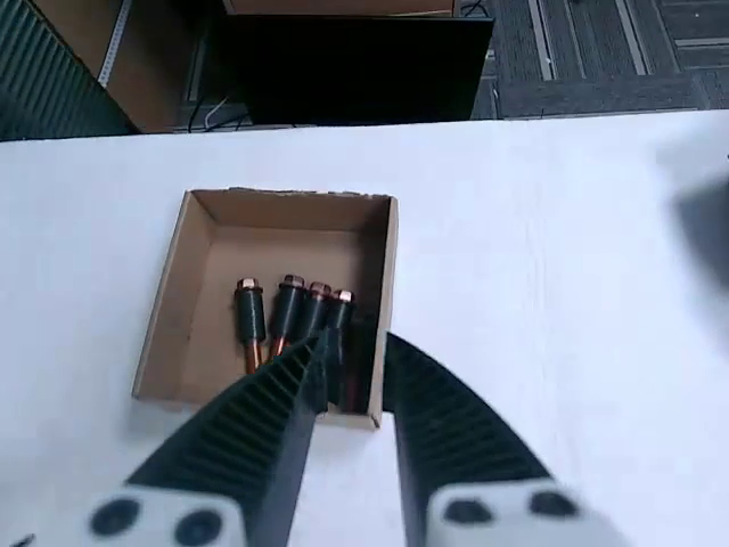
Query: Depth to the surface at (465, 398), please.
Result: 10.8 centimeters
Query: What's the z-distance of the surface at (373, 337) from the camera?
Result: 35.4 centimeters
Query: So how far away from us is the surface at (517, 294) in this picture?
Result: 36.4 centimeters
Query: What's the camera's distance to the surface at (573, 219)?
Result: 38.2 centimeters
